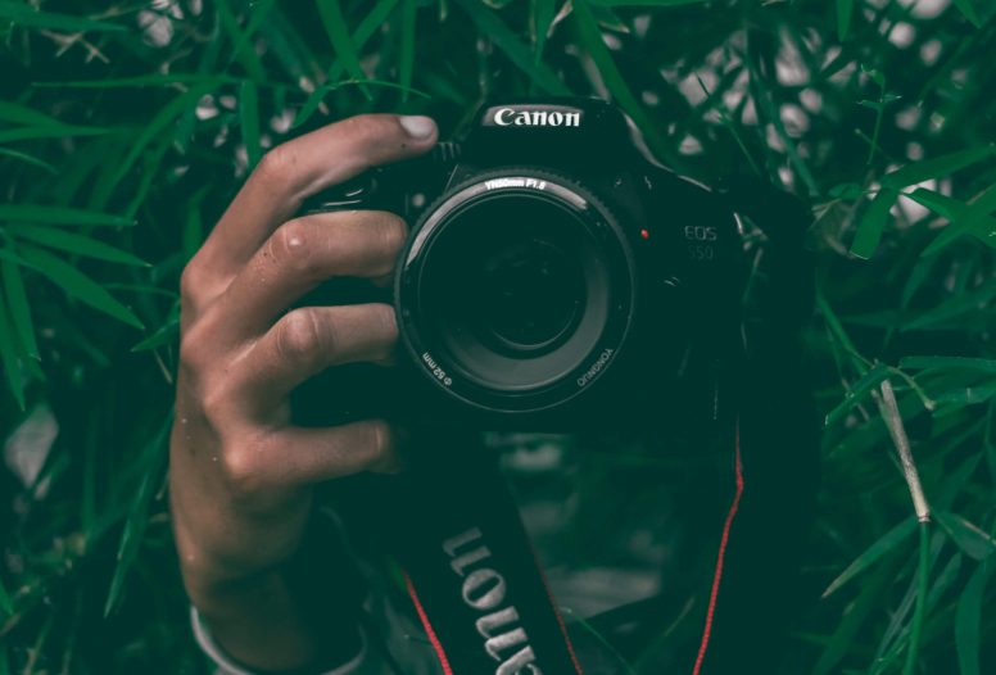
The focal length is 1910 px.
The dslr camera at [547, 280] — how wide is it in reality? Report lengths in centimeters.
12.3 cm
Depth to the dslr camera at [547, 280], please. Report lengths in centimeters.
55.6 cm
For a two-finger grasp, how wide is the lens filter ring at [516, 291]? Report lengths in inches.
2.7 in
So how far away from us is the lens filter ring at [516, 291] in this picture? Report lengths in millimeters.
558 mm
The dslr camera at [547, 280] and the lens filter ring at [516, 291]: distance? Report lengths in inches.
0.4 in
